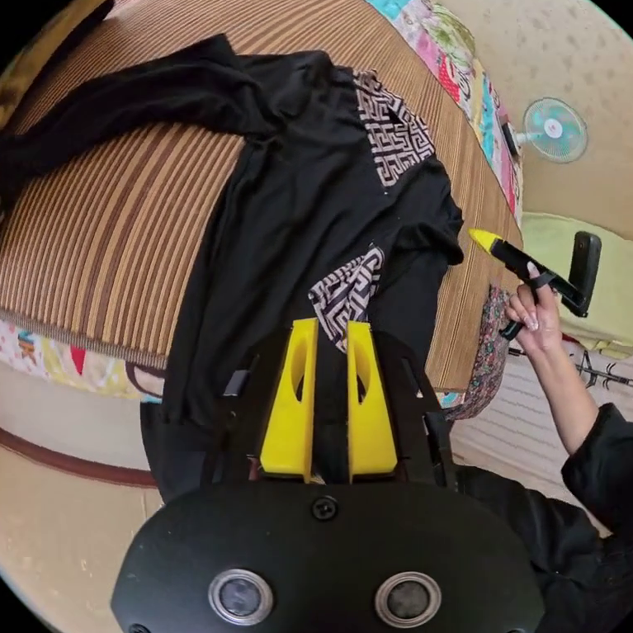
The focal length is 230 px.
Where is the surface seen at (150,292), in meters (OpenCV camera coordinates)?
(-0.169, -0.026, 0.205)

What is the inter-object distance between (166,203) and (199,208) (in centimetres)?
3.6

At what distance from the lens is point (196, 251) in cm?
22.4

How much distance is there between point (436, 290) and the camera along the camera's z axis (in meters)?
0.446

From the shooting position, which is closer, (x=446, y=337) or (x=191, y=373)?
(x=191, y=373)

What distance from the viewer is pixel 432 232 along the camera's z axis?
1.289 feet

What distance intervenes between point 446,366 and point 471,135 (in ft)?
2.680

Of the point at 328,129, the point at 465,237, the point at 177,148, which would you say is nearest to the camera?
the point at 177,148

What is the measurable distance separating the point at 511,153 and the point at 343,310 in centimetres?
155.4

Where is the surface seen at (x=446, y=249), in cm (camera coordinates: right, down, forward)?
(26.9, -14.3, 42.9)

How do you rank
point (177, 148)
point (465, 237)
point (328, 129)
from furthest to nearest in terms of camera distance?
point (465, 237) → point (328, 129) → point (177, 148)

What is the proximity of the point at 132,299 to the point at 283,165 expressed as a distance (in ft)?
0.725

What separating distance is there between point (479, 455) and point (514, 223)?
2.329 meters

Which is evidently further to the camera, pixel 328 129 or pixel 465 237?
pixel 465 237

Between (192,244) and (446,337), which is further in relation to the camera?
(446,337)

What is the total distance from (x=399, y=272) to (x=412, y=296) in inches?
2.21

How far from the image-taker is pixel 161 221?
0.199 m

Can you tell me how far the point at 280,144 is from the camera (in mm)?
237

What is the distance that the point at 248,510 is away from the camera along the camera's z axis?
0.143 feet

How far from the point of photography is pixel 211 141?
0.208 meters

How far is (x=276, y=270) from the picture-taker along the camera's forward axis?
10.23 inches

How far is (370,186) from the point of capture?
331 millimetres

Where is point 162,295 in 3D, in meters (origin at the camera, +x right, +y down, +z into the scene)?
(-0.158, -0.022, 0.211)
